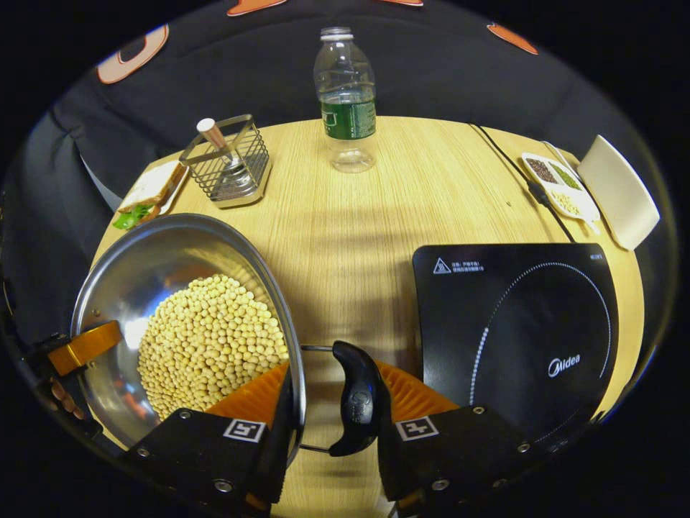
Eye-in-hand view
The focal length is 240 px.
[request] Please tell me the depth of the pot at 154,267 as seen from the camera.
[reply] The depth is 0.171 meters.
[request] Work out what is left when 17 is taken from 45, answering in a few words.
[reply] 28 is left
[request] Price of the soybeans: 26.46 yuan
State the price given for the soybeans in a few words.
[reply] 26.46 yuan
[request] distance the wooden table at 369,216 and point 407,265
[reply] Best guess: 0.074 meters.
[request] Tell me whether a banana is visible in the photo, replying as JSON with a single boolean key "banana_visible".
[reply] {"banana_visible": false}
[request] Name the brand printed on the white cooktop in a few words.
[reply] The cooktop is black; it says Midea.
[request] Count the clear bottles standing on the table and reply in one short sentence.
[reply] There is one clear bottle on the table.
